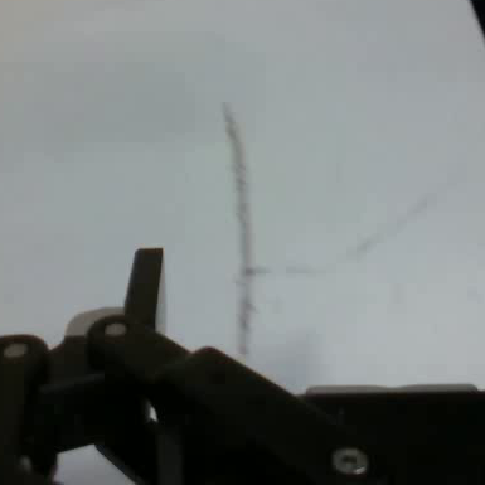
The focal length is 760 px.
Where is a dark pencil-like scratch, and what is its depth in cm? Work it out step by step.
Pixel: (246, 273)
Endpoints: (236, 122), (249, 340)
Span in pixels = √((249 − 236)² + (340 − 122)²) = 218 px
Real span ≈ 8.6 cm
Depth = focal length × real span ÷ span in pixels = 760 × 8.6 ÷ 218 = 30.0 cm
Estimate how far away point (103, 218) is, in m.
0.286
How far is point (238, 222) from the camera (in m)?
0.290
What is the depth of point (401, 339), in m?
0.281
